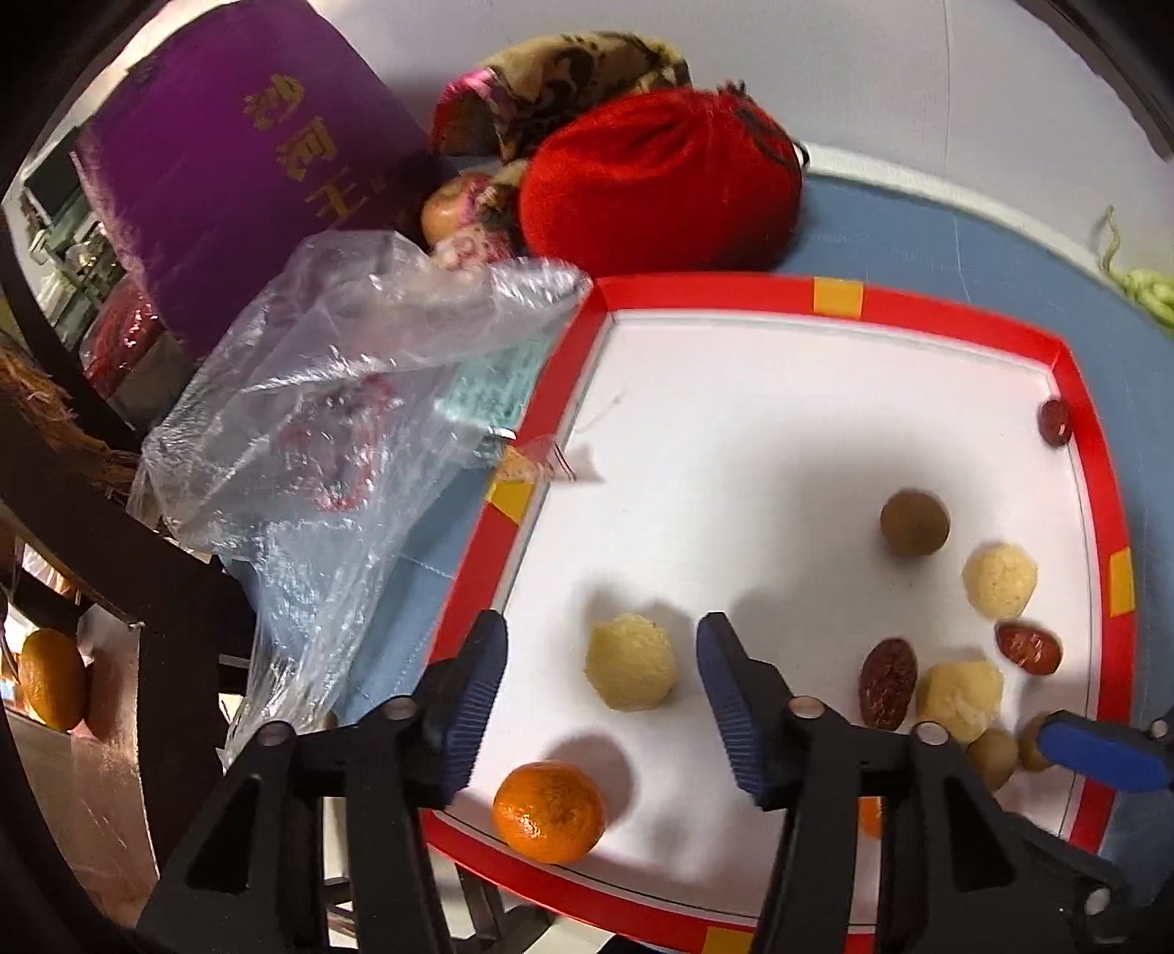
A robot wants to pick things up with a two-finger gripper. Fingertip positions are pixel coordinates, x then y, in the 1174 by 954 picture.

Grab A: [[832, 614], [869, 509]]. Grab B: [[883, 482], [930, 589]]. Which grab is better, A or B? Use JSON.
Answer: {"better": "B", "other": "finger_hits_object"}

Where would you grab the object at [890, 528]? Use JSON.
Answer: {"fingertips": [[895, 589], [916, 487]]}

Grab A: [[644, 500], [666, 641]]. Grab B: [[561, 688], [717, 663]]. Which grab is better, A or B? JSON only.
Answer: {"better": "B", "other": "finger_hits_object"}

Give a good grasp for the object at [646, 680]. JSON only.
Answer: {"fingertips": [[597, 735], [671, 600]]}

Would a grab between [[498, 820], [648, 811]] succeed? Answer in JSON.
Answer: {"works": true}

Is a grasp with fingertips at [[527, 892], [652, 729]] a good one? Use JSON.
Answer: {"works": false, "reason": "blocked"}

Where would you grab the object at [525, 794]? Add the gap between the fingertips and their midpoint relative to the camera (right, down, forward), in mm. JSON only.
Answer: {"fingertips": [[527, 733], [610, 875]], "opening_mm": 57, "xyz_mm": [-10, 98, 122]}

